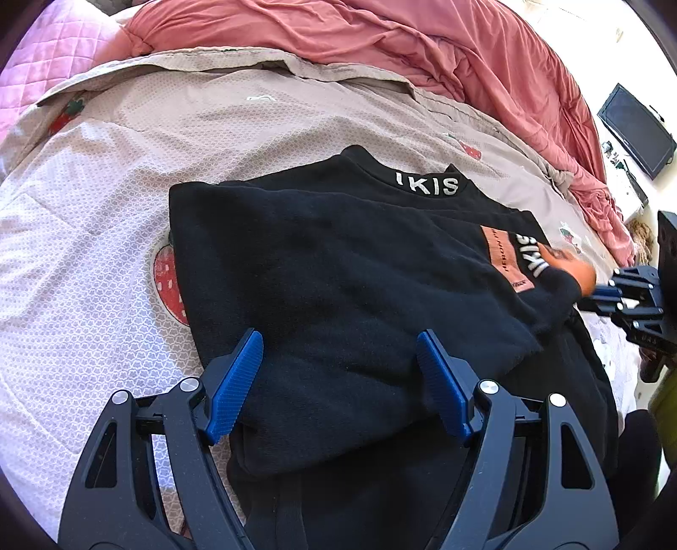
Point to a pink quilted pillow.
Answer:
(51,64)

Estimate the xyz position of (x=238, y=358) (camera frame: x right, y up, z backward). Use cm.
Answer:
(-3.7, -3.3, -8.7)

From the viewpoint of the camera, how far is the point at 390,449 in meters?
0.10

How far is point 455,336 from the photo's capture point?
0.433ft

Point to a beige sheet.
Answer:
(106, 212)

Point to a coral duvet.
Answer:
(423,51)

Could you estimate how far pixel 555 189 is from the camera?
0.55 metres

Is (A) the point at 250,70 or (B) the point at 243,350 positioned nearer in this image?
(B) the point at 243,350

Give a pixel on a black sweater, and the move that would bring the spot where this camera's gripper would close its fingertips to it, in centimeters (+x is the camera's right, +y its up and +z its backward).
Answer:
[339, 275], offset (0.1, 3.2, 0.0)

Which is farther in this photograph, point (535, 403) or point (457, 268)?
point (457, 268)

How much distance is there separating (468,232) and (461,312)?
8.9 centimetres

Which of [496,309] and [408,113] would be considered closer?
[496,309]

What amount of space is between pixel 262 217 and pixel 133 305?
0.09m

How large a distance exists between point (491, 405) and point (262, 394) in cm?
8.5

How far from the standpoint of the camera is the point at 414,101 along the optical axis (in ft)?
1.25

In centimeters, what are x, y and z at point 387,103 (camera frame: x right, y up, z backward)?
(7.6, 25.3, -33.2)

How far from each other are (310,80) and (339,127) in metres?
0.18

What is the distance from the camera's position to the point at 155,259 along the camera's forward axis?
12.5 centimetres

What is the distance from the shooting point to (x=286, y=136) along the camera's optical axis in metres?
0.20

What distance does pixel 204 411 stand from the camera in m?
0.06

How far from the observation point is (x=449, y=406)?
0.238 feet

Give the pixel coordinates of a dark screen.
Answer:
[637,131]
